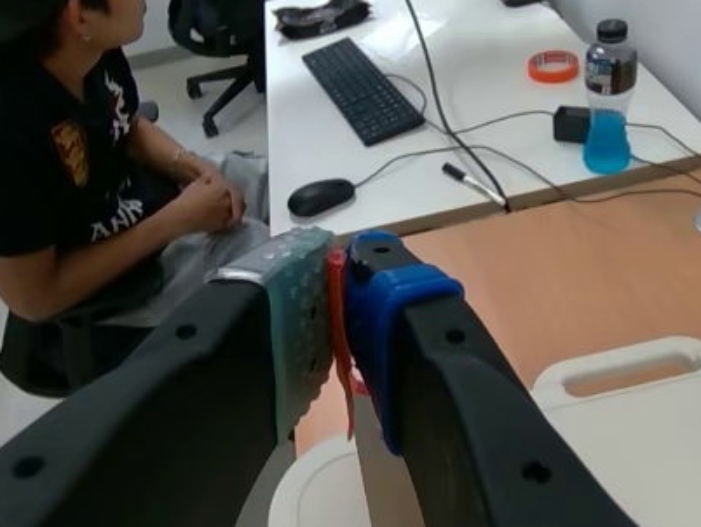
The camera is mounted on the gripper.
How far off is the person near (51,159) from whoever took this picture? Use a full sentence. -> From the lens, the person near (51,159) is about 949 millimetres away.
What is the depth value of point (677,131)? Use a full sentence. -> The depth of point (677,131) is 1010 millimetres.
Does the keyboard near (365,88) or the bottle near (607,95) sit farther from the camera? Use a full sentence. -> Measured from the camera, the farther of the keyboard near (365,88) and the bottle near (607,95) is the keyboard.
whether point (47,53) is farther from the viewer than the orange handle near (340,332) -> yes
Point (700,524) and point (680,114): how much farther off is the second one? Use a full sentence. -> The depth gap between point (700,524) and the farther point (680,114) is 641 millimetres.
